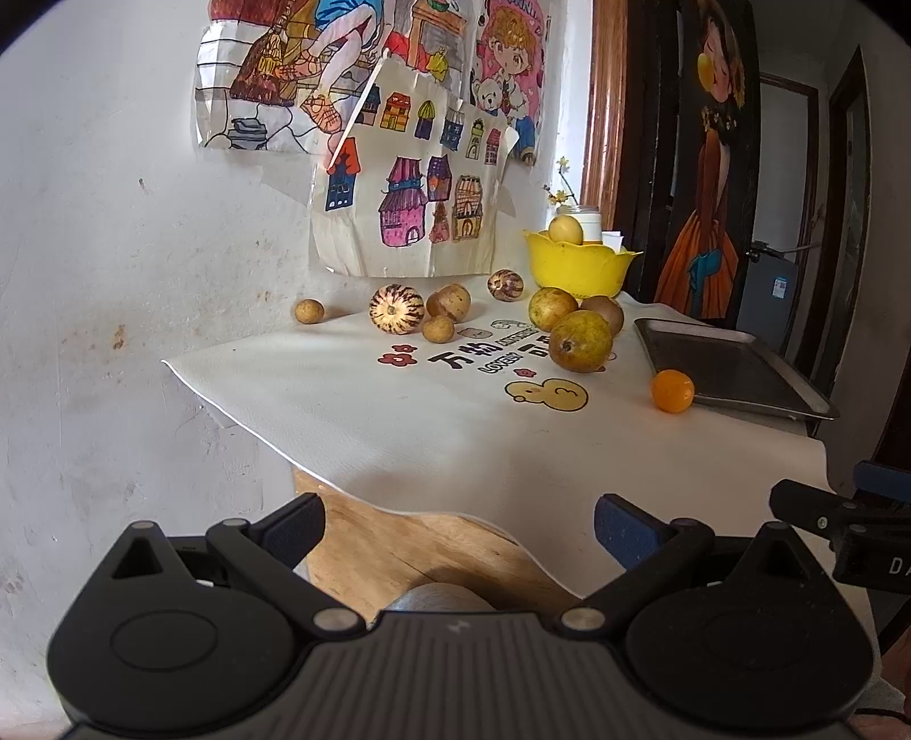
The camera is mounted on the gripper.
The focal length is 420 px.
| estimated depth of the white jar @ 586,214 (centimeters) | 64 |
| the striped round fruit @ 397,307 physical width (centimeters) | 5 |
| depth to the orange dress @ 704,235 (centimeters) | 108 |
